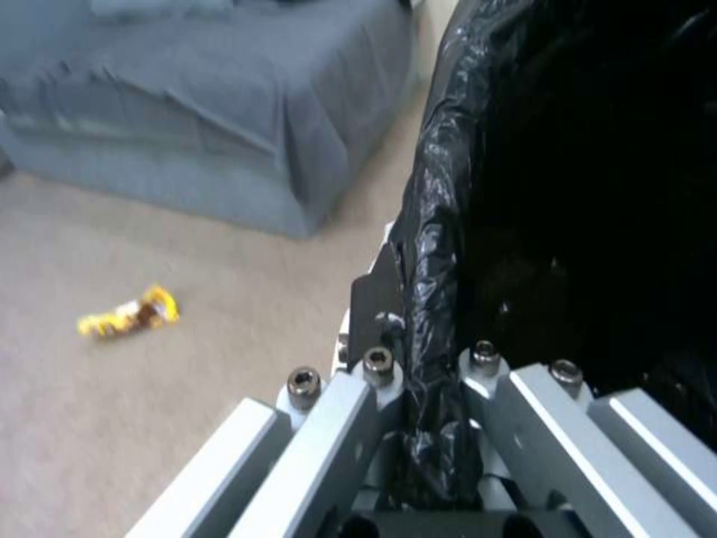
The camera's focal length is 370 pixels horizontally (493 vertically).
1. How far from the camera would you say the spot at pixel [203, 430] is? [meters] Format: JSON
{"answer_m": 0.59}
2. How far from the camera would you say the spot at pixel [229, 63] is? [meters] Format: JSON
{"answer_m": 0.74}
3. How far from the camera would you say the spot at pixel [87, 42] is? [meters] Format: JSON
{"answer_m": 1.12}
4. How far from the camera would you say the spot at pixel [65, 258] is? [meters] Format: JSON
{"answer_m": 0.97}
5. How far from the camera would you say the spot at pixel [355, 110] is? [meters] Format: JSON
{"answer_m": 0.82}
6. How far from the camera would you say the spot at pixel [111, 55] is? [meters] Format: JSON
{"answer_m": 0.93}
